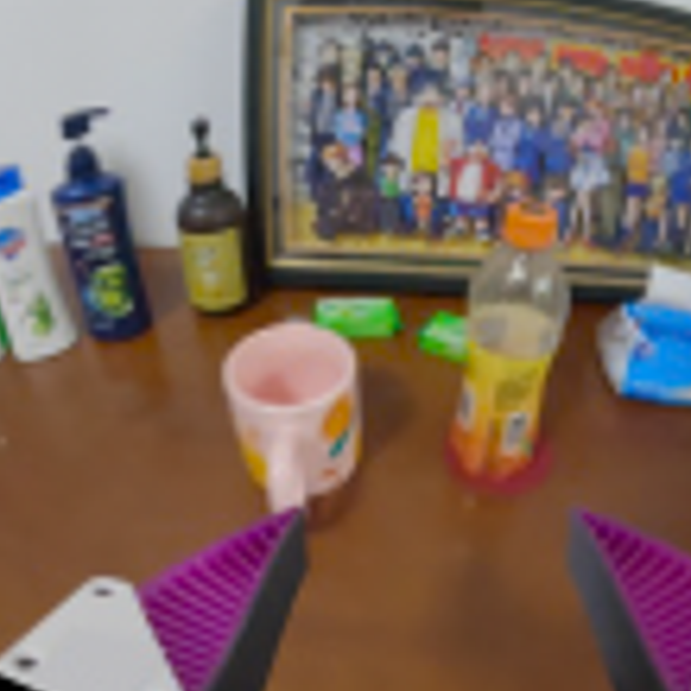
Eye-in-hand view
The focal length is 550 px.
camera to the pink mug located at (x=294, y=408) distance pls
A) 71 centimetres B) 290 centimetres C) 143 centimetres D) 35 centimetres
D) 35 centimetres
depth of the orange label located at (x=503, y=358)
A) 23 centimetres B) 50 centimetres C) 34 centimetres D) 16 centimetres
C) 34 centimetres
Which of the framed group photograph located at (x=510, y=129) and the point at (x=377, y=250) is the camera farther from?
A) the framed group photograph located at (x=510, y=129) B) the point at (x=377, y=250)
B) the point at (x=377, y=250)
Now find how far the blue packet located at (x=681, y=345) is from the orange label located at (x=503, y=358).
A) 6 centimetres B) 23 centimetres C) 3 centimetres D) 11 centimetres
B) 23 centimetres
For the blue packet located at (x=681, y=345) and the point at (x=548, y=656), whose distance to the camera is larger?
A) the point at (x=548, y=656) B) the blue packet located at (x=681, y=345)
B) the blue packet located at (x=681, y=345)
